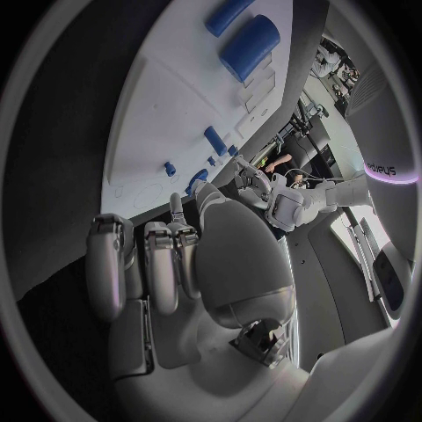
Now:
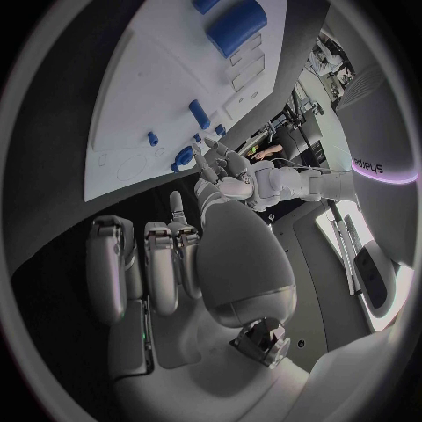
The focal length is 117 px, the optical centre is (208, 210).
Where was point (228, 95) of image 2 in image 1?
[240, 116]
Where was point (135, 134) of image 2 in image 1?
[152, 166]
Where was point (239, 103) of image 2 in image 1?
[250, 122]
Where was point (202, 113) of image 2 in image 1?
[218, 140]
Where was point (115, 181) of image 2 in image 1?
[131, 210]
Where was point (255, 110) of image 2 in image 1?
[264, 125]
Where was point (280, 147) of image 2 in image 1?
[290, 156]
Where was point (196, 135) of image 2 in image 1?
[210, 159]
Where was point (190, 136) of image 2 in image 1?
[204, 160]
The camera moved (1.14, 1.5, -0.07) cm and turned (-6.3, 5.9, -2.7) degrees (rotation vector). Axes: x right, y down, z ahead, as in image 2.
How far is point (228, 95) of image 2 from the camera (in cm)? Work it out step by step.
Same point in image 1: (240, 116)
Lens distortion: too large to triangulate
Depth by eye ~ 19.6 cm
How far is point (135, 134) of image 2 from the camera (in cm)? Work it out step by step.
Same point in image 1: (152, 166)
Lens distortion: too large to triangulate
Depth by eye ~ 12.2 cm
